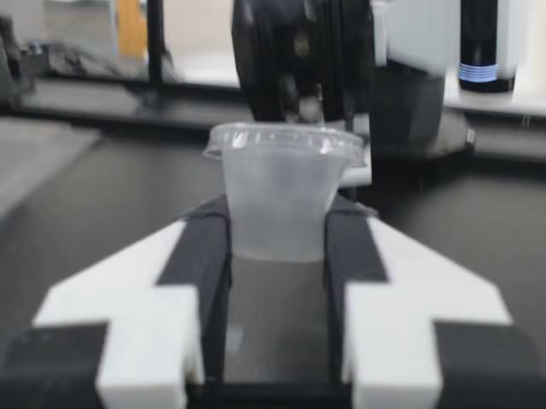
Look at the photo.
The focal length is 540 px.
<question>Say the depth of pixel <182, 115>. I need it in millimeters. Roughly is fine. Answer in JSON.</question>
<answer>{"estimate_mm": 685}</answer>
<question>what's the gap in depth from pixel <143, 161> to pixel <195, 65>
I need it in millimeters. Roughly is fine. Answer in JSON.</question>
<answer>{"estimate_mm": 251}</answer>
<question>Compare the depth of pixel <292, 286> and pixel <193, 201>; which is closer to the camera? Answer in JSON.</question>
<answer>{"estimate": "pixel <292, 286>"}</answer>
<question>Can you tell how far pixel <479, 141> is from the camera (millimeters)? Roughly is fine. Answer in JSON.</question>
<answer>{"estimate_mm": 648}</answer>
